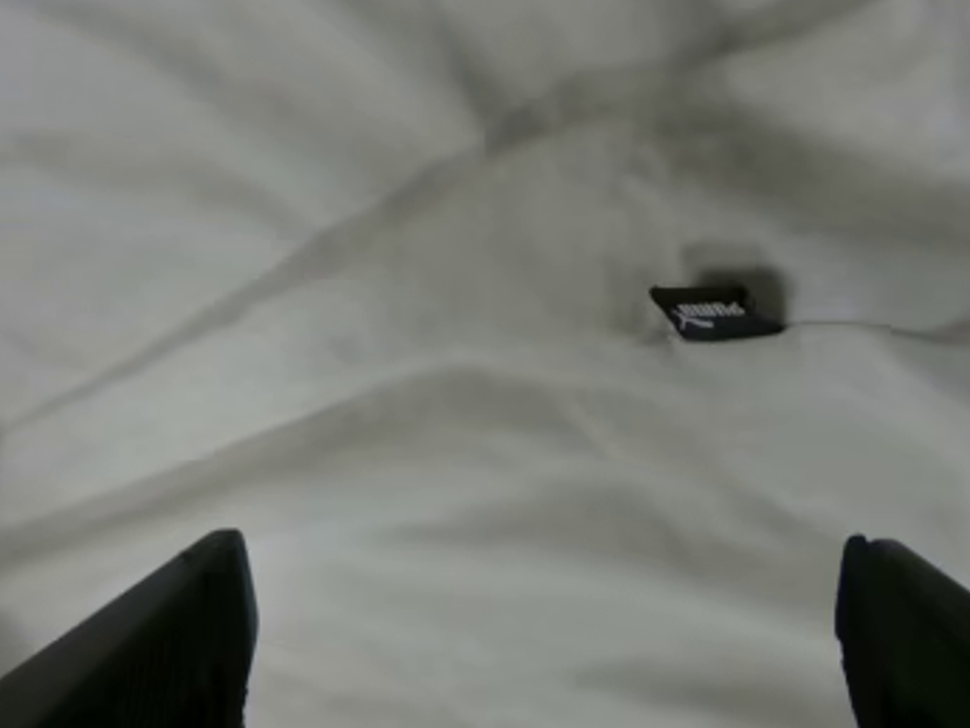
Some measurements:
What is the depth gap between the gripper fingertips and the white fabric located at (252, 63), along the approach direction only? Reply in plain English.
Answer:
The axial distance from the jaws to the white fabric located at (252, 63) is 11.7 cm.
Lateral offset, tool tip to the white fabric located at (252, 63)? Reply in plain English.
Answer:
I need to move sideways to line up with the white fabric located at (252, 63), and the move is 6.6 cm left.
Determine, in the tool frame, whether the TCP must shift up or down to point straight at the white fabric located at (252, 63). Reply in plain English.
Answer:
In the gripper's own frame, the vertical direction toward the white fabric located at (252, 63) is up.
